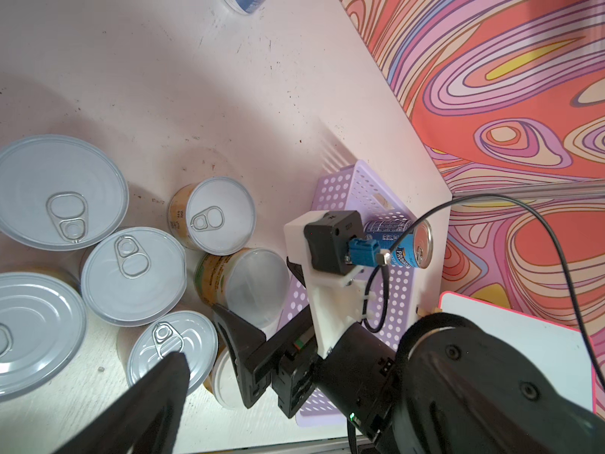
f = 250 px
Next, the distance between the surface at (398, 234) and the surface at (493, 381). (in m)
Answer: ~0.36m
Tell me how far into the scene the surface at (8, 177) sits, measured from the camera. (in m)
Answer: ~0.16m
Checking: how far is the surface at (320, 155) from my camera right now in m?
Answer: ~0.44m
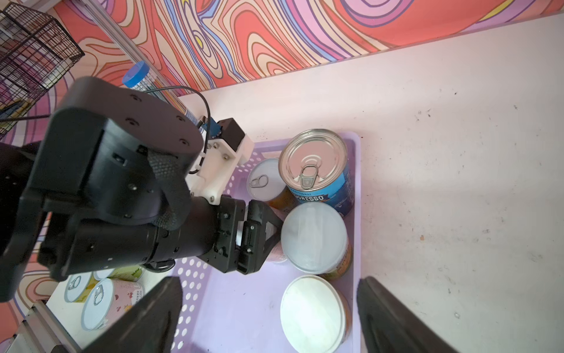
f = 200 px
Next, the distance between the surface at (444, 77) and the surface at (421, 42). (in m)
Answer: ~0.14m
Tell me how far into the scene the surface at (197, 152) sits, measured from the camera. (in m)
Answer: ~0.13m
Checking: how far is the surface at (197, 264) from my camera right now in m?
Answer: ~0.33m
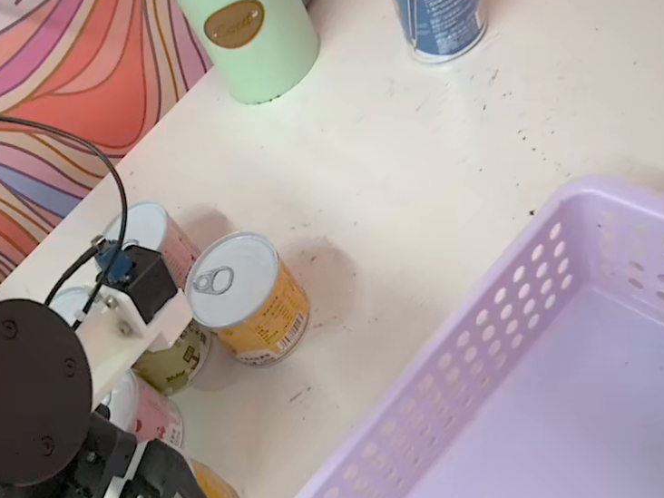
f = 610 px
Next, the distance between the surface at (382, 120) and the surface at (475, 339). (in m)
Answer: ~0.26m
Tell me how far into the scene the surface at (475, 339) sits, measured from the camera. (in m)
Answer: ~0.35m
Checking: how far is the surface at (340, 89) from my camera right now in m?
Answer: ~0.60m
